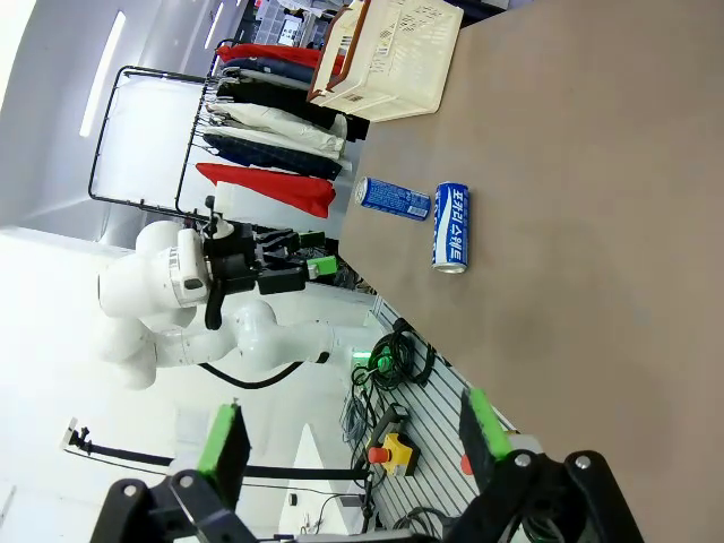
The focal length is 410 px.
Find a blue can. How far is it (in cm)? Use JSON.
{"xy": [450, 197], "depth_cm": 59.4}
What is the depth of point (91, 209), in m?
3.24
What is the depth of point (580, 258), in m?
0.40
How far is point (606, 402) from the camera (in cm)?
33.5
